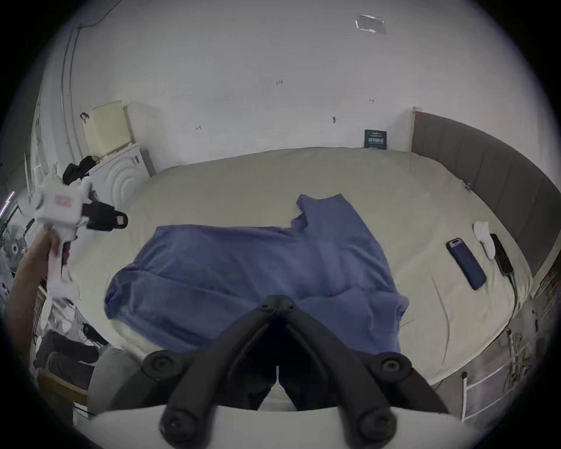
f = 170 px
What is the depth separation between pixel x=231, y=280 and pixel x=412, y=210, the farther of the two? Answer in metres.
0.122 meters

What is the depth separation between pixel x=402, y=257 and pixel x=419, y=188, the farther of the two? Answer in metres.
0.177 meters

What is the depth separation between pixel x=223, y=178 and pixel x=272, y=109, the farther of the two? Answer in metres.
0.211 meters

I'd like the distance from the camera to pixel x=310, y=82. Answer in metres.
0.792 meters

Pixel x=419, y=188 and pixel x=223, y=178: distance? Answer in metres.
0.815 meters

